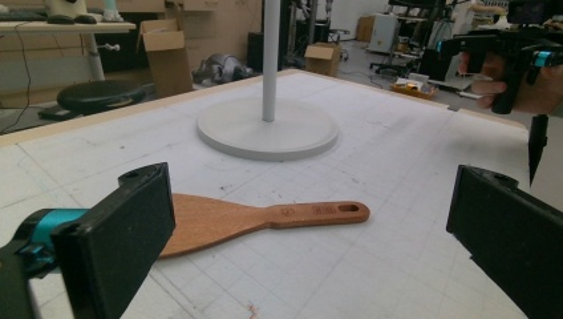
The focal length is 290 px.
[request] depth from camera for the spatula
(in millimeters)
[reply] about 243 mm
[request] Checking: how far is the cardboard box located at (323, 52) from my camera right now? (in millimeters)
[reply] about 2957 mm
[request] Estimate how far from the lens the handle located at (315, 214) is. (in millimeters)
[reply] about 257 mm
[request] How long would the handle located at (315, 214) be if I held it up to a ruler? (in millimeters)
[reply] about 93 mm
